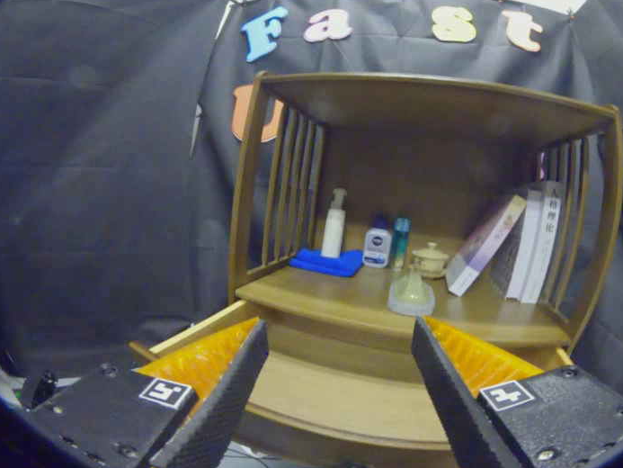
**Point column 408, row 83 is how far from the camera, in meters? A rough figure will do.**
approximately 0.33 meters

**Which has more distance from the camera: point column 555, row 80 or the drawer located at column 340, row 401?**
point column 555, row 80

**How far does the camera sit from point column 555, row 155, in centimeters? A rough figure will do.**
approximately 40 centimeters

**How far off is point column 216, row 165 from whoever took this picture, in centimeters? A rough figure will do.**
approximately 120 centimeters

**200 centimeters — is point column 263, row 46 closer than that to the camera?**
yes

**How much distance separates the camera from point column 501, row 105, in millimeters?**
approximately 326 millimeters

